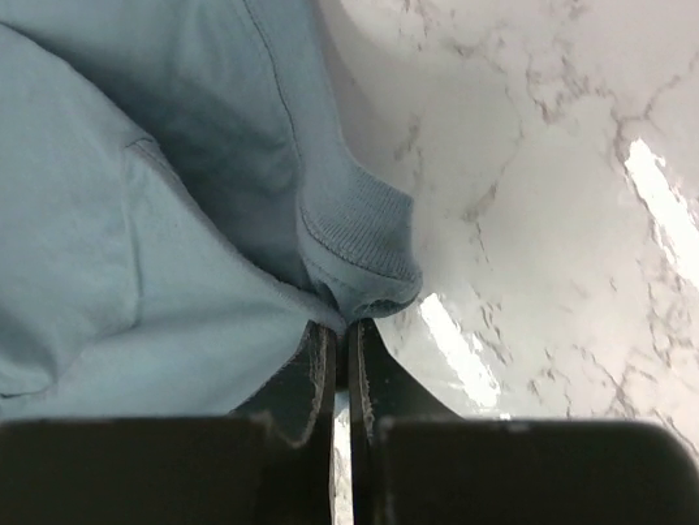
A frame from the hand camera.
Input: Camera-to-ribbed hem near (359, 257) range?
Output: 14.7 centimetres
Input: If I'm looking through this camera, how far away is the spot at pixel (111, 46)?
Output: 20.6 centimetres
Input: Tell me how far into the scene the spot at pixel (549, 210) sits, measured from the camera.
Output: 16.6 centimetres
Input: How much distance separates the camera from the spot at pixel (656, 107)?
Output: 14.6 centimetres
Input: whats closer to the camera the spot at pixel (595, 21) or the spot at pixel (59, 0)
Output: the spot at pixel (595, 21)
Input: How far off is the spot at pixel (581, 235) from whoever took this picture?
Output: 16.4 centimetres
